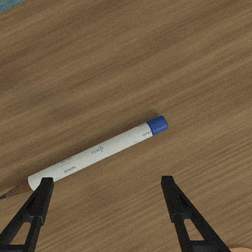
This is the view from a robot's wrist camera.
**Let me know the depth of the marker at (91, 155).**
About 16.9 centimetres

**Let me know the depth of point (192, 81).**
About 18.1 centimetres

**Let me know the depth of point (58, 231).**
About 19.7 centimetres

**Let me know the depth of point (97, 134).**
About 17.6 centimetres

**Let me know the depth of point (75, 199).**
About 19.0 centimetres

